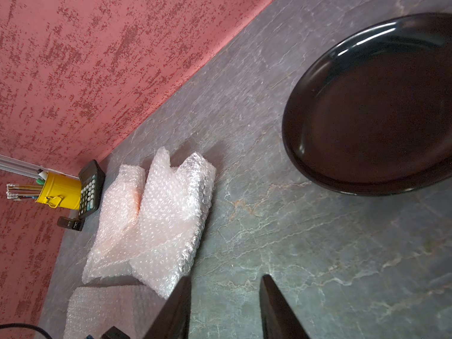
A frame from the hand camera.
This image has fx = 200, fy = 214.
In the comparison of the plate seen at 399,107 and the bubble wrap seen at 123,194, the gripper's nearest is the plate.
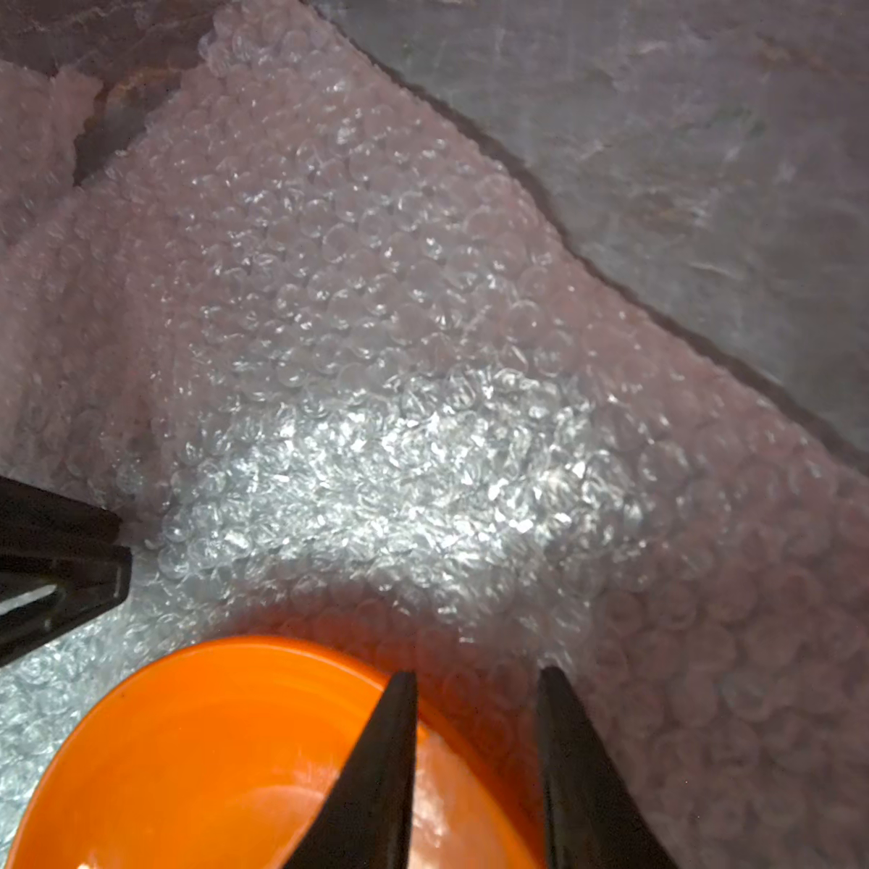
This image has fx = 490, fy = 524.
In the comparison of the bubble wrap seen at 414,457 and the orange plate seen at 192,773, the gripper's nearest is the bubble wrap.
